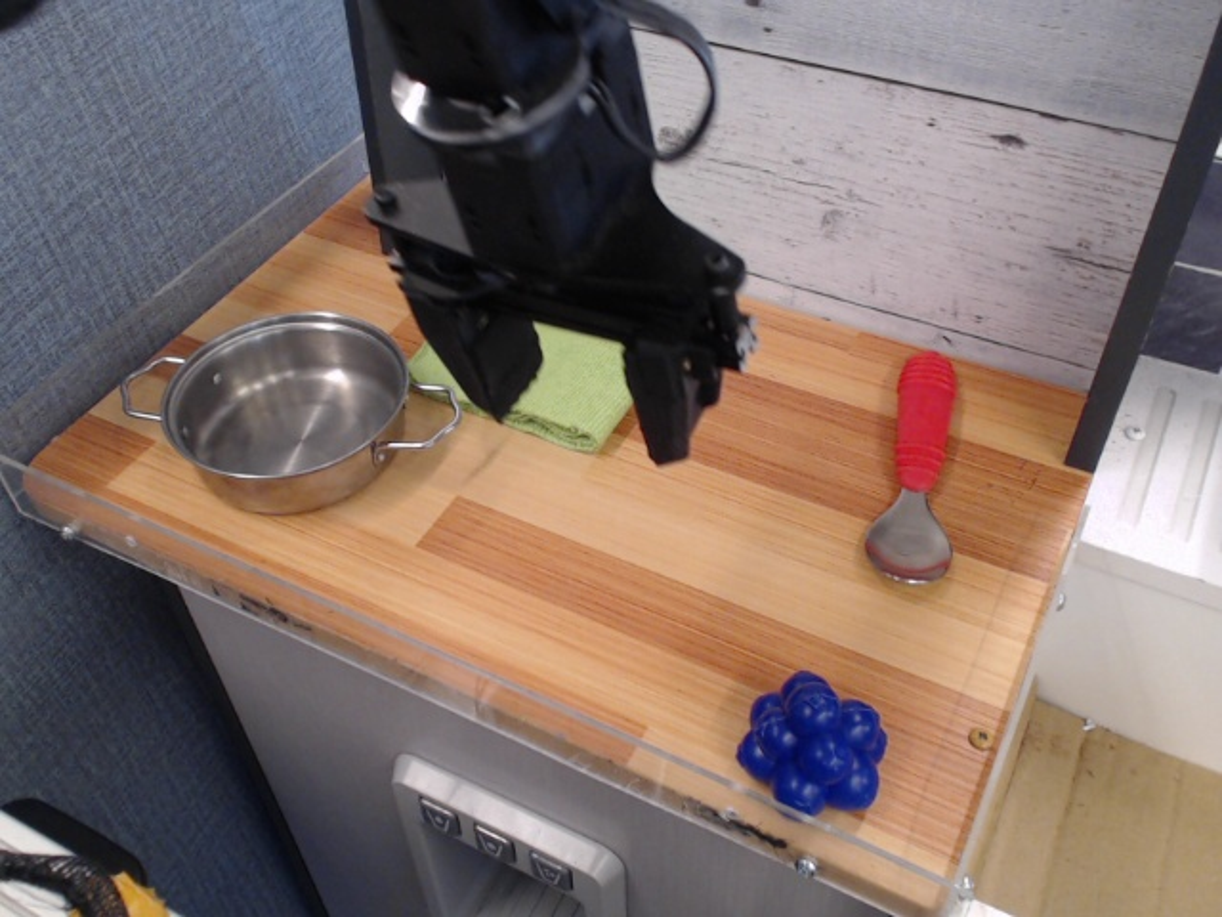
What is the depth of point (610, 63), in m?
0.252
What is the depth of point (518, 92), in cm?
22.5
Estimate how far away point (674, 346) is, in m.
0.261
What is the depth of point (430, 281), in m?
0.291
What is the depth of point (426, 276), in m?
0.292
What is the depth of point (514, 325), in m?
0.321
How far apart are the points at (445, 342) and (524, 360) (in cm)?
3.3
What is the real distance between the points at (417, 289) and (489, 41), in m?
0.088
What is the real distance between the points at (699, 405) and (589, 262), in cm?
6.2
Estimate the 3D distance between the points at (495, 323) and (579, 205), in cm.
6.4
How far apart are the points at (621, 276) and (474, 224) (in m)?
0.036
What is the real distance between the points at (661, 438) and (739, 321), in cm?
4.1
